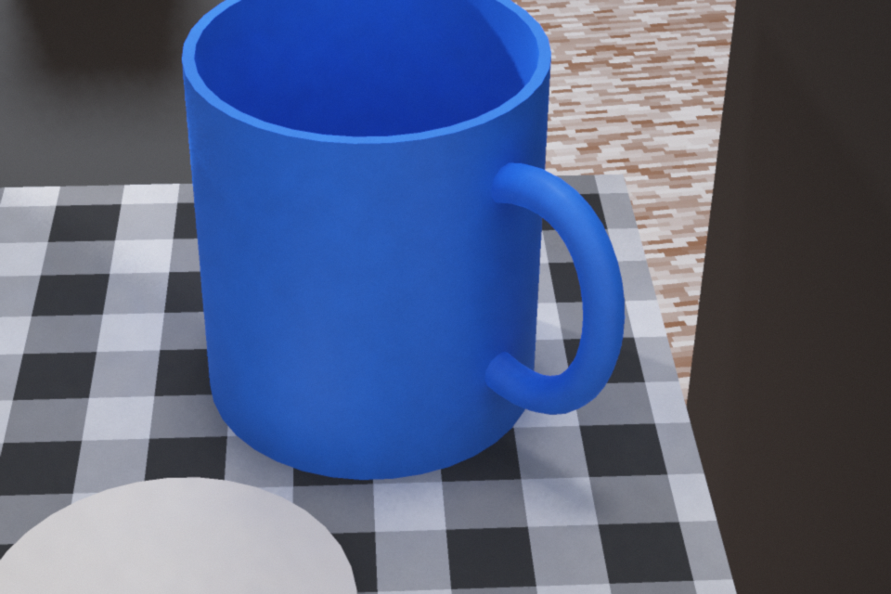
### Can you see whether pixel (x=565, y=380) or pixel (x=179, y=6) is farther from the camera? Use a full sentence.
Seen from the camera, of pixel (x=565, y=380) and pixel (x=179, y=6) the further one is pixel (x=179, y=6).

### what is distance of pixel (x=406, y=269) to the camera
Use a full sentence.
Looking through the camera, pixel (x=406, y=269) is about 16.3 in away.

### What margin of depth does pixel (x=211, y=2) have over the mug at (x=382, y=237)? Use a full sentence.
Measured from the camera, pixel (x=211, y=2) sits behind the mug at (x=382, y=237) by 10.5 in.

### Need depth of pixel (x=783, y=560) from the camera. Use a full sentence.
The camera depth at pixel (x=783, y=560) is 45.6 in.

